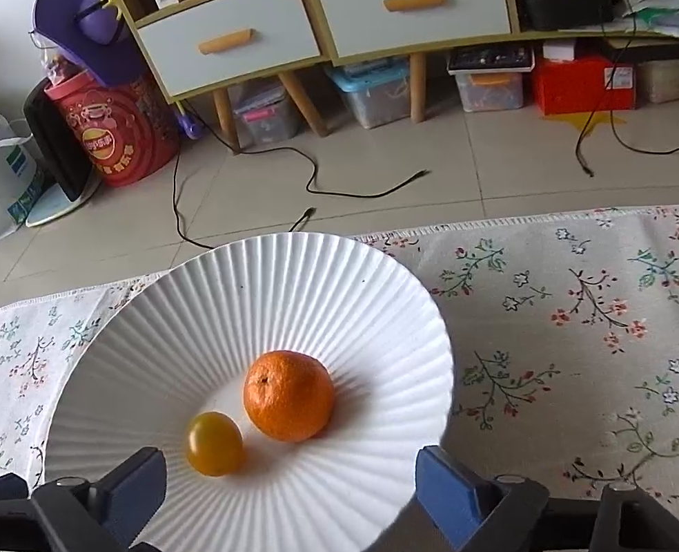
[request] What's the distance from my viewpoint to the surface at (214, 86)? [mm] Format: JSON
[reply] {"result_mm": 1046}
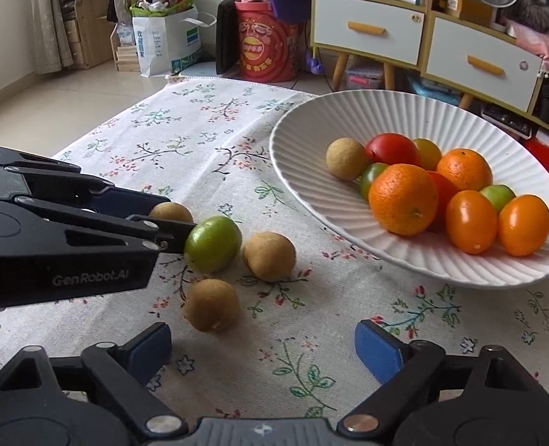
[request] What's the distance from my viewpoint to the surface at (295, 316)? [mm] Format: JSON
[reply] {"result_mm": 159}
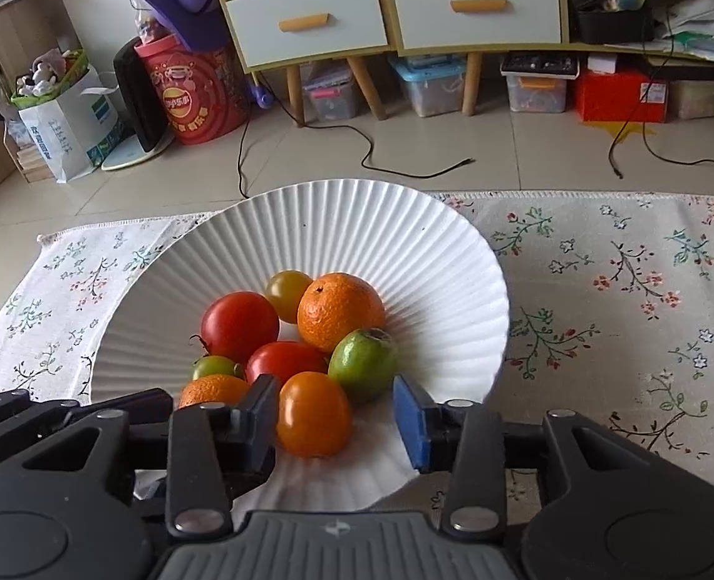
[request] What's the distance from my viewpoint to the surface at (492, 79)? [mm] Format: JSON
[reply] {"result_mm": 1036}
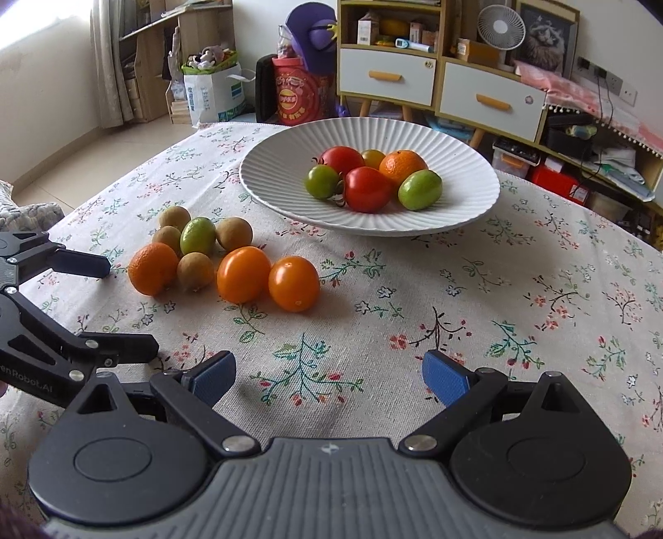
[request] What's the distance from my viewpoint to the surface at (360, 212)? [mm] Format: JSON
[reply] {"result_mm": 226}
